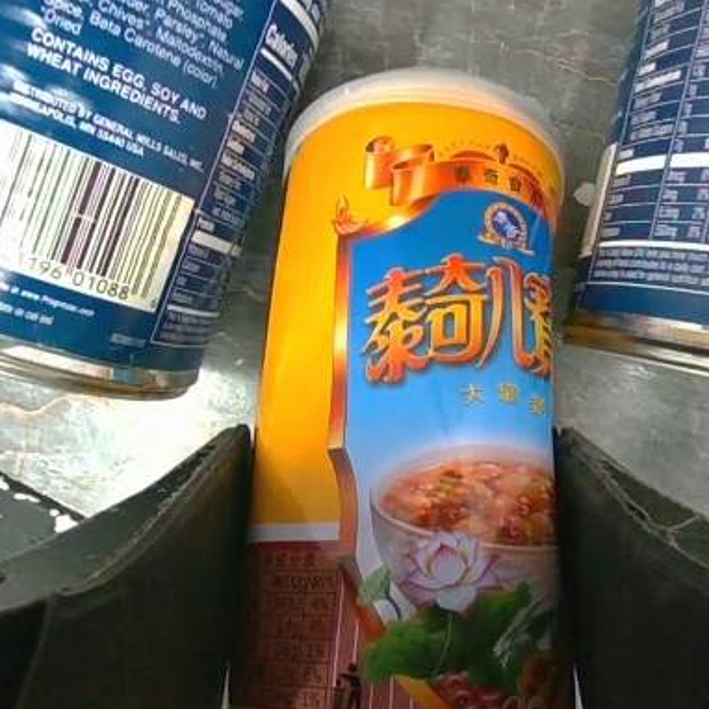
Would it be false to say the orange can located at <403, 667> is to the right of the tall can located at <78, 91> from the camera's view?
no
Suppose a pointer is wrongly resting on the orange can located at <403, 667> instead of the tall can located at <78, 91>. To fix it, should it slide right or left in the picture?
left
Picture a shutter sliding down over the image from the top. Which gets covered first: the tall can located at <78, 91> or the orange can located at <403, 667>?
the tall can
